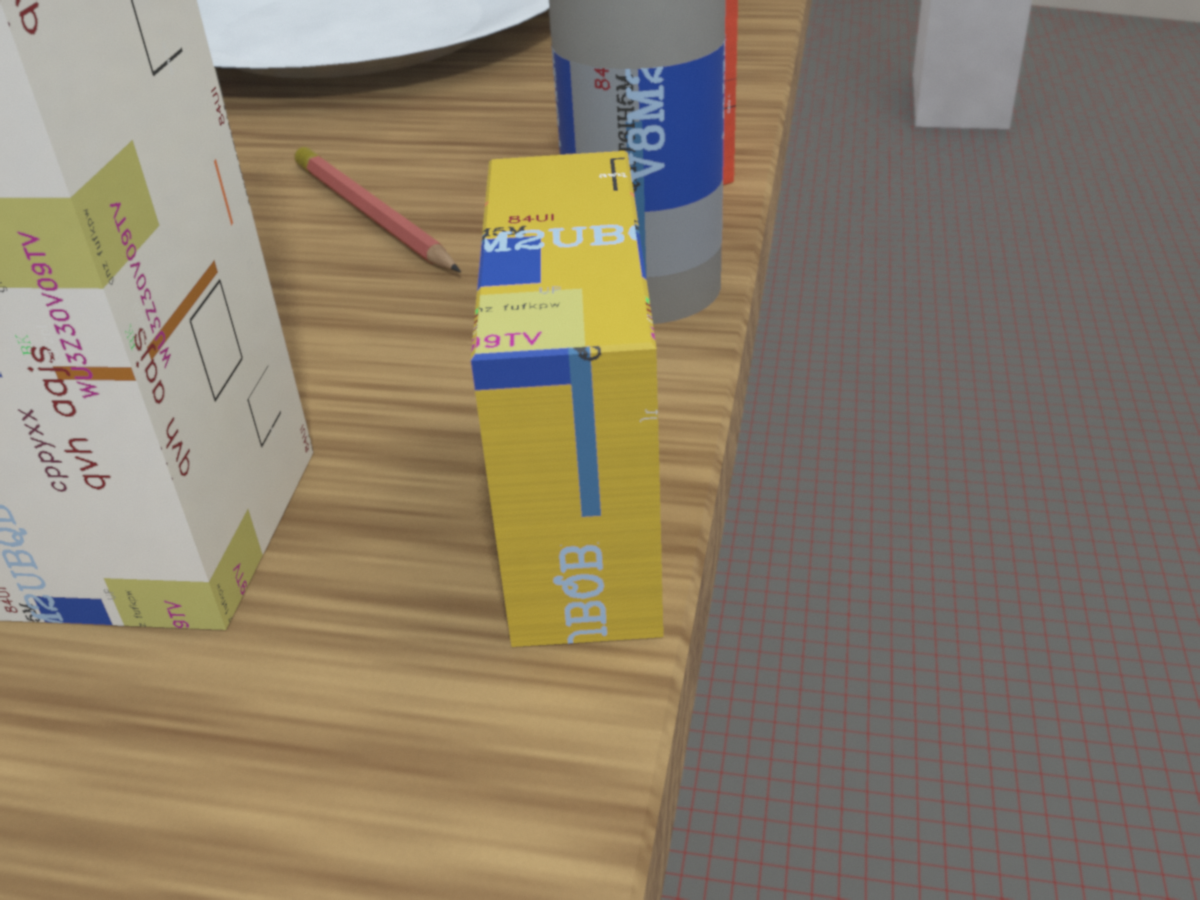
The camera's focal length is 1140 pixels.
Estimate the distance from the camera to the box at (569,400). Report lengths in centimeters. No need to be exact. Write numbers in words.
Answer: nineteen centimetres
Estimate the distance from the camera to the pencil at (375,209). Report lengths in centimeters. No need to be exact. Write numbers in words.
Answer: thirty-seven centimetres
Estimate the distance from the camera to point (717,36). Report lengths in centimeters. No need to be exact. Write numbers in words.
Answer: twenty-eight centimetres
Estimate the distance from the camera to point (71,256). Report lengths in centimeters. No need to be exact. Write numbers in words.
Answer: eighteen centimetres
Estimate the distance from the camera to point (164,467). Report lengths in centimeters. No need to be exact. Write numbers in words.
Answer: twenty-one centimetres
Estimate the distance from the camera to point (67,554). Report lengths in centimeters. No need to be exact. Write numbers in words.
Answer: twenty-two centimetres
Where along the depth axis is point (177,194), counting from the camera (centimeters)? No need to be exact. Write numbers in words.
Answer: twenty-one centimetres
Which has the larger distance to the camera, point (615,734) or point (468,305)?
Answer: point (468,305)
